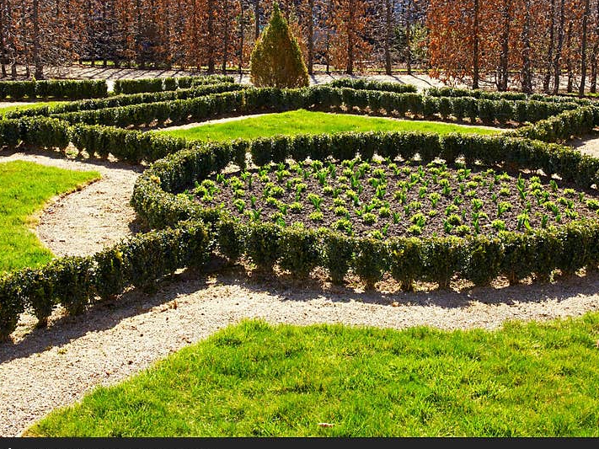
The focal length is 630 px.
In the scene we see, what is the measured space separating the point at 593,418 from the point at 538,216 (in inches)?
254

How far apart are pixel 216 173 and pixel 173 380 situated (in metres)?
9.33

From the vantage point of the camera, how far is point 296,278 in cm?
927

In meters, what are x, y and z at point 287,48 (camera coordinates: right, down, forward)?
(-0.47, -7.16, 25.41)

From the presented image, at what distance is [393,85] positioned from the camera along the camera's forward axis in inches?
999

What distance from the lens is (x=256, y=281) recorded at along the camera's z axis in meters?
9.23

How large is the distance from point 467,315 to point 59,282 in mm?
5138

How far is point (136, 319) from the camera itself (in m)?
7.99

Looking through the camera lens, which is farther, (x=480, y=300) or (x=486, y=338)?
(x=480, y=300)

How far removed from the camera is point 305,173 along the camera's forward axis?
14.1 meters

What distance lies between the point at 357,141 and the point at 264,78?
1056 centimetres

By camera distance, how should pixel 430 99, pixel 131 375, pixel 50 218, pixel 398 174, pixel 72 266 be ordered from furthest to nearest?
pixel 430 99 → pixel 398 174 → pixel 50 218 → pixel 72 266 → pixel 131 375

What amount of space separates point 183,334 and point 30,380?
1677 millimetres

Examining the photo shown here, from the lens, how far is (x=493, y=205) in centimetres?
1213

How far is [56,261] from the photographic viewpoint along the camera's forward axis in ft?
26.1

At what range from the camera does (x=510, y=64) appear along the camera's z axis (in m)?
33.2

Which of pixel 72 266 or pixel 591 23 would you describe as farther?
pixel 591 23

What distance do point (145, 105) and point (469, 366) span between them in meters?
17.0

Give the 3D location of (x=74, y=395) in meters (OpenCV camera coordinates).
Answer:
(-2.21, 1.68, 6.23)

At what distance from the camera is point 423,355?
6685mm

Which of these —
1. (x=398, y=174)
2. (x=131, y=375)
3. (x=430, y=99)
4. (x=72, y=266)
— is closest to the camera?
(x=131, y=375)

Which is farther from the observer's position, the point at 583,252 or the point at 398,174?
the point at 398,174

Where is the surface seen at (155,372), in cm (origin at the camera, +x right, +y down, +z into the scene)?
(-147, 152, 647)
